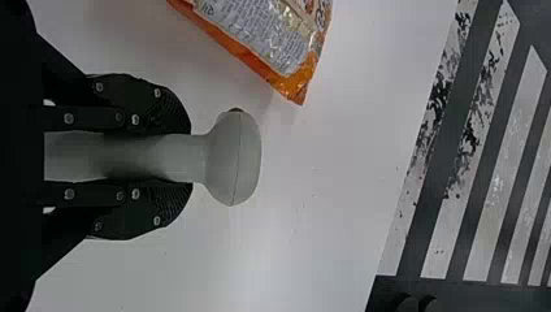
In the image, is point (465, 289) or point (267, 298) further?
point (465, 289)

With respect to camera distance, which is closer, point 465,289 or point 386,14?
point 386,14

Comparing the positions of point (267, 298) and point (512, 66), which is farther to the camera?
point (512, 66)

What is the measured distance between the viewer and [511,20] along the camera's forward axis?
7.521 feet

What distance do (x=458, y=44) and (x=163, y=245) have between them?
7.477 ft

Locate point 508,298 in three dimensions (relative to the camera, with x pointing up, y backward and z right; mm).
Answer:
(-1643, -3206, 2617)

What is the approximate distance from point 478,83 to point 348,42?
229.3cm

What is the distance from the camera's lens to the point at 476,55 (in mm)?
2073

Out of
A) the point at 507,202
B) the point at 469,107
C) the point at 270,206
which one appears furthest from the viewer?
the point at 507,202

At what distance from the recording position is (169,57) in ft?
0.906

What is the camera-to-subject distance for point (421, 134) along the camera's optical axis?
6.015 feet

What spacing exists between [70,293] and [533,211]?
438.0 centimetres

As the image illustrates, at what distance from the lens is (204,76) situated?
29.7 cm

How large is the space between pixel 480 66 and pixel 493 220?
58.89 inches

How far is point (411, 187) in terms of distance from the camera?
1.858m

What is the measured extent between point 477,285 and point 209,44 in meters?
3.383

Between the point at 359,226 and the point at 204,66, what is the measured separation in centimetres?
34.3

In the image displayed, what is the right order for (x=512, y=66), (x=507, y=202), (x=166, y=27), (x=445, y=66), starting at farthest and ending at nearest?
1. (x=507, y=202)
2. (x=512, y=66)
3. (x=445, y=66)
4. (x=166, y=27)

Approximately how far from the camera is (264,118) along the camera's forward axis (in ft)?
1.129

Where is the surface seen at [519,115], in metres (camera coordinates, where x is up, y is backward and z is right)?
(0.378, -2.654, 2.270)

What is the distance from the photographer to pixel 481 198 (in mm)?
2464

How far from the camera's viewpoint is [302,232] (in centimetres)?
40.1

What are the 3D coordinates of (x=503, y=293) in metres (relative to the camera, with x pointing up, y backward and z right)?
(-1.531, -3.095, 2.471)
